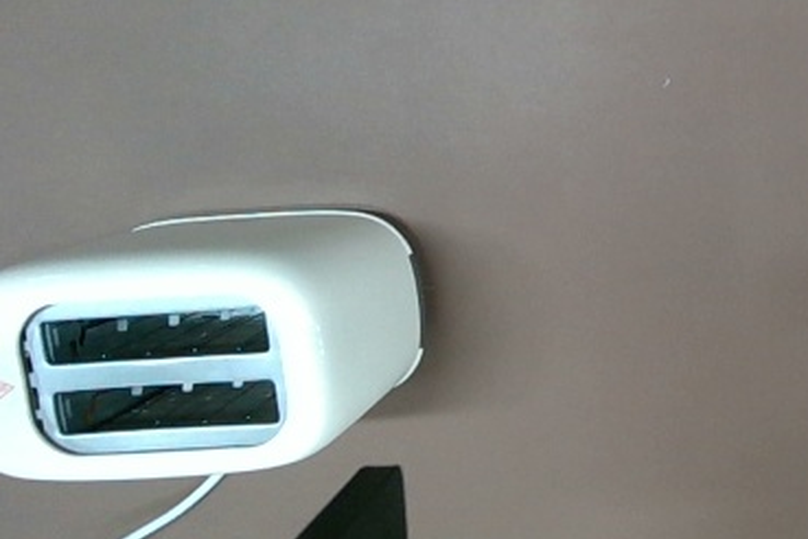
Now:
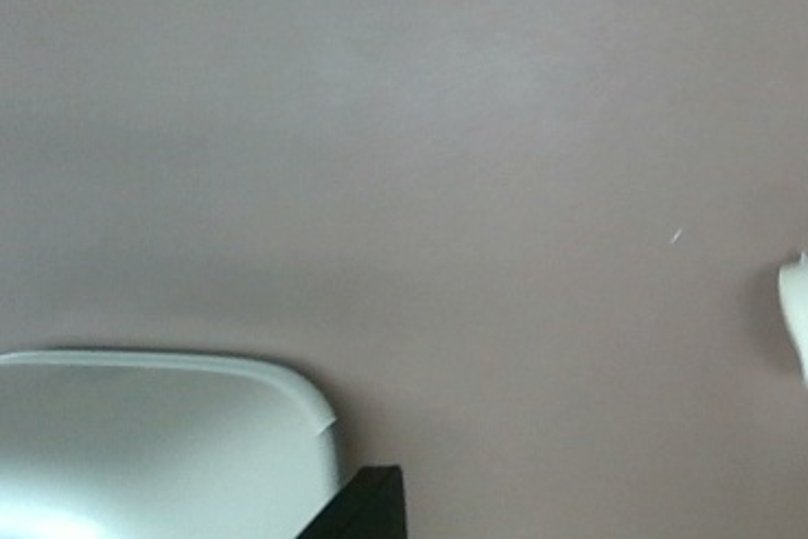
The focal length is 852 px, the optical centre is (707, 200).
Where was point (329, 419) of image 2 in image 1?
[411, 250]
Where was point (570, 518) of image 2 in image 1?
[603, 312]
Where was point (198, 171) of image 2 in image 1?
[290, 67]
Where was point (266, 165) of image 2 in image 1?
[344, 57]
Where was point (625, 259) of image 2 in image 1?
[629, 105]
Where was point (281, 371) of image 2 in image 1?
[370, 215]
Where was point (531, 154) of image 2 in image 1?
[550, 30]
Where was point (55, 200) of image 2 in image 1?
[178, 100]
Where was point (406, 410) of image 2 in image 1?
[469, 240]
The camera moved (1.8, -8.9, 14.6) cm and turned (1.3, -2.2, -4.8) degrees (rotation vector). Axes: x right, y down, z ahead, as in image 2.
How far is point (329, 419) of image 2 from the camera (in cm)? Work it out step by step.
In image 1: (411, 250)
Lens distortion: small
With the camera's turn undone = (411, 250) rotated by (-1.3, 2.2, 4.8) degrees = (443, 245)
Disparity in y = 245 - 419 = -174 px
Pixels from centre = 245 - 200 = 45 px
Depth = (focal length × move down - pixels from centre × move ahead) / disparity = (852 × (-8.9) - 45 × 14.6) / (-174) = (-7582.8 - 657) / (-174) = -8239.8 / (-174) = 47.4 cm
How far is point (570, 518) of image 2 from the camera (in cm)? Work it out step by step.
In image 1: (603, 312)
Lens distortion: small
With the camera's turn undone = (603, 312) rotated by (-1.3, 2.2, 4.8) degrees = (626, 323)
Disparity in y = 323 - 518 = -195 px
Pixels from centre = 323 - 200 = 123 px
Depth = (focal length × move down - pixels from centre × move ahead) / disparity = (852 × (-8.9) - 123 × 14.6) / (-195) = (-7582.8 - 1795.8) / (-195) = -9378.6 / (-195) = 48.1 cm
